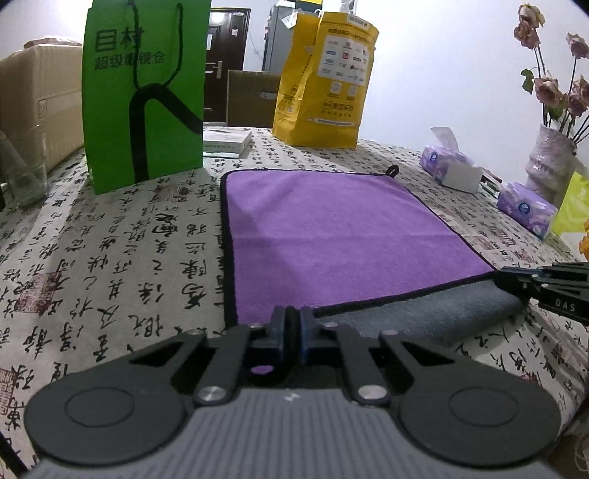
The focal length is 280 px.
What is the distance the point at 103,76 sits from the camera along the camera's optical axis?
220 mm

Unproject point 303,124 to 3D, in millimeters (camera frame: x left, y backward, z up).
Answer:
(-24, -531, 251)

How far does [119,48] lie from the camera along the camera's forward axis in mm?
212

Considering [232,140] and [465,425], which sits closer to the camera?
[465,425]

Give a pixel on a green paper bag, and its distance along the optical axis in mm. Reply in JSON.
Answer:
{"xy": [144, 92], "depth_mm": 269}

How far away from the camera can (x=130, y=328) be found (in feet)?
0.487

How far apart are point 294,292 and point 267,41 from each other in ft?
10.428

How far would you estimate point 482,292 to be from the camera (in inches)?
7.95

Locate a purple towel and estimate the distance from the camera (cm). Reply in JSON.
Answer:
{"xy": [331, 235], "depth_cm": 26.6}

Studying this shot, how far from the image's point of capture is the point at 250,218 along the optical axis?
272 millimetres

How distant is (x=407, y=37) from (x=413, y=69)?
0.233 metres

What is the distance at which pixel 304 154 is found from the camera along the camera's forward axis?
1.678 ft

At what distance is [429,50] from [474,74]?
13.76 inches

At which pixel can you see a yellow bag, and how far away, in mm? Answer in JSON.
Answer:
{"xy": [324, 77], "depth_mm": 466}

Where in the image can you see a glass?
[22,181]

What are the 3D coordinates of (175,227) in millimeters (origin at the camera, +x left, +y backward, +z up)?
(113, -249, 18)

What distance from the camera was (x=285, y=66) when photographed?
52.3cm

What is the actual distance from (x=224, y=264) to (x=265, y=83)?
3.820 feet

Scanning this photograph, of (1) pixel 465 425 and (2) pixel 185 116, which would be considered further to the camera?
(2) pixel 185 116

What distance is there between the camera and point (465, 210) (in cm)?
41.2

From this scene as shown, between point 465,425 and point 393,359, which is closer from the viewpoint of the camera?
point 465,425
